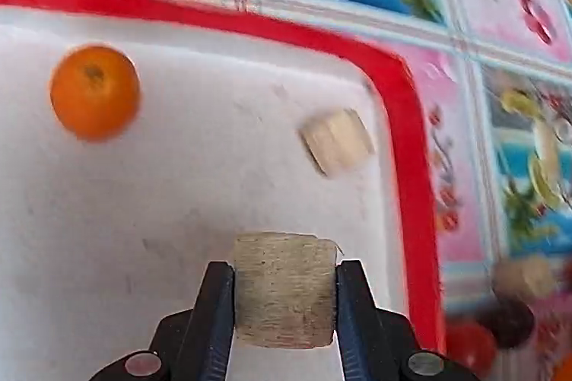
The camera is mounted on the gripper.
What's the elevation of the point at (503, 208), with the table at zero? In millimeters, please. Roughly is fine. About 0 mm.
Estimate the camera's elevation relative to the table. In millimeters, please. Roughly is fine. About 191 mm.
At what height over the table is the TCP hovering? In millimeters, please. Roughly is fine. About 64 mm.
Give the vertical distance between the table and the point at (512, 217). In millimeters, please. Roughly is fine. About 0 mm.
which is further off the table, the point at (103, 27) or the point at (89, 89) The point at (89, 89).
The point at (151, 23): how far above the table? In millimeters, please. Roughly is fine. About 22 mm.
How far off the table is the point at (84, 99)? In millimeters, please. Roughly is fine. About 37 mm.
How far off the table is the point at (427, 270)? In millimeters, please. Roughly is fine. About 26 mm.
